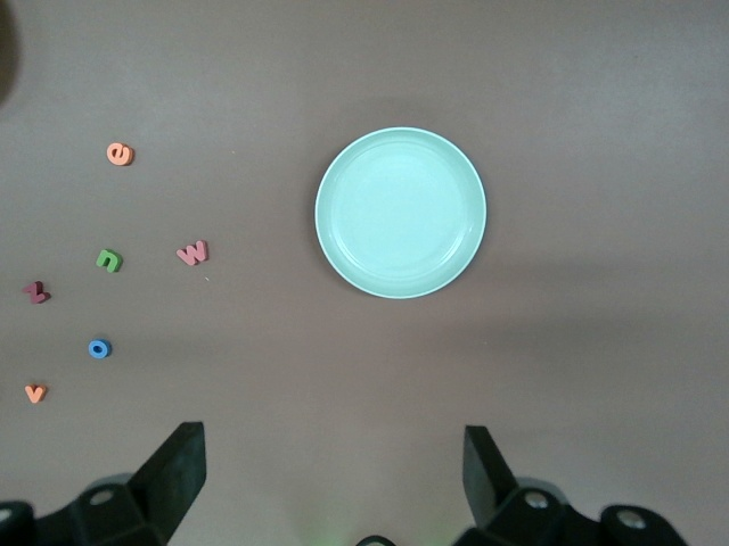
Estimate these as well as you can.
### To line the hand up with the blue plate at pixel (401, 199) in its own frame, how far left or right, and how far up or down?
right by 0.055 meters / up by 0.107 meters

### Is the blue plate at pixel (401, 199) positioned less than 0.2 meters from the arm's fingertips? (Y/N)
N

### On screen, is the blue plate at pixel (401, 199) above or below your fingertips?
above

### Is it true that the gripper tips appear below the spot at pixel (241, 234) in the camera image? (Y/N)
Y

